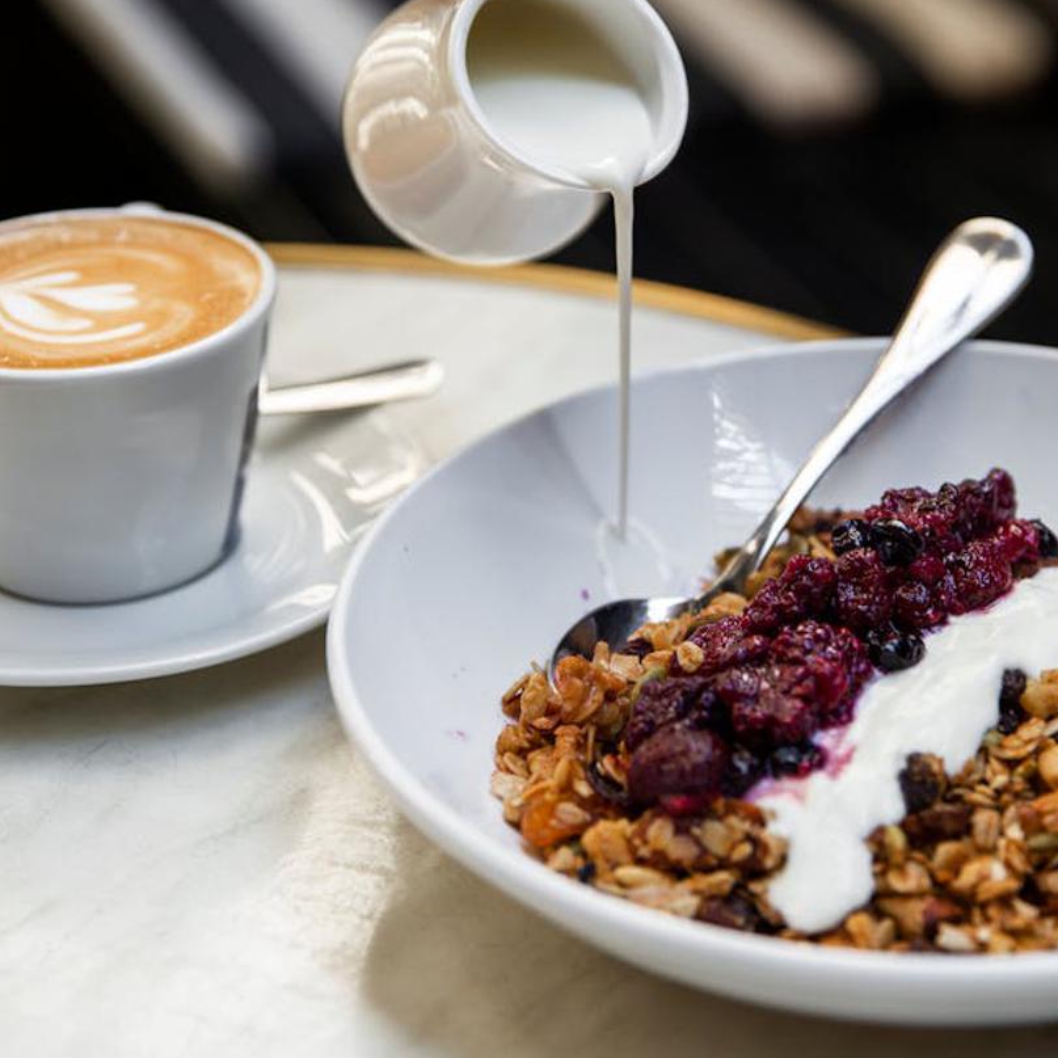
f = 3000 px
(1) Judging from the image, how far is the white saucer at (x=1, y=637) from the white cappuccino cup at (x=84, y=395)? Tell me briefly.
Solution: Looks like 2.2 inches.
(2) What is the distance between the camera and the white cappuccino cup at (x=84, y=395)? Answer in a sentence.
Solution: The camera is 24.2 inches from the white cappuccino cup at (x=84, y=395).
(3) How far does the camera sit from the white saucer at (x=1, y=637)? Answer in a sentence.
Solution: Its depth is about 24.8 inches.
